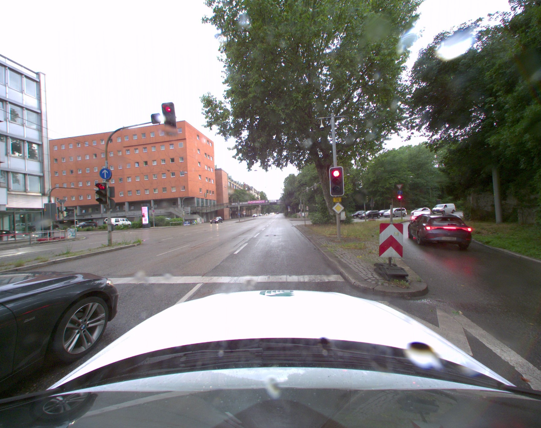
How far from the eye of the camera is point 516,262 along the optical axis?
21.2ft

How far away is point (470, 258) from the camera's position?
6.83 metres

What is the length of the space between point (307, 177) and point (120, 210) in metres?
57.1

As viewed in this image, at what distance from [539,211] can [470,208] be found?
1074cm

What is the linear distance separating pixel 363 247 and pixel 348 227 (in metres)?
8.89

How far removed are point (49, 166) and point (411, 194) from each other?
74.1 metres

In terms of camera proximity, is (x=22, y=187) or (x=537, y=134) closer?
(x=537, y=134)

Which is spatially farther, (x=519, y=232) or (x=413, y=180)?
(x=413, y=180)

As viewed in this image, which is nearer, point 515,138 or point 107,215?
point 515,138

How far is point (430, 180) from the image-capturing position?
54.3 metres

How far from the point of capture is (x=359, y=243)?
8843 millimetres

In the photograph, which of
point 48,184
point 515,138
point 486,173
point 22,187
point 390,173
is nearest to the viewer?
point 515,138

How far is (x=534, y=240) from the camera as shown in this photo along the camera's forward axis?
28.1 ft

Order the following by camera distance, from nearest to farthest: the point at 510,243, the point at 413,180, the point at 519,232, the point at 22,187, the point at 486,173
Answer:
the point at 510,243
the point at 519,232
the point at 486,173
the point at 22,187
the point at 413,180

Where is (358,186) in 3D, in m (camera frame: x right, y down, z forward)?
(27.19, -8.47, 63.65)

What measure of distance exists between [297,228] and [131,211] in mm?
62670

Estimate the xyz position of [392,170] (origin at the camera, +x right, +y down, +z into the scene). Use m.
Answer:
(32.07, -11.31, 54.12)

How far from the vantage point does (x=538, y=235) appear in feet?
30.3

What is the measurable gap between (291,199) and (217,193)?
3121cm

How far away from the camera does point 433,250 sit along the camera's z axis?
26.8ft

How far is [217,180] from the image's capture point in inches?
3106

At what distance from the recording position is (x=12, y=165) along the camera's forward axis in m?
21.4

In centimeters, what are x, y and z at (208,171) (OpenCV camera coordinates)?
(-2045, -1394, 6872)
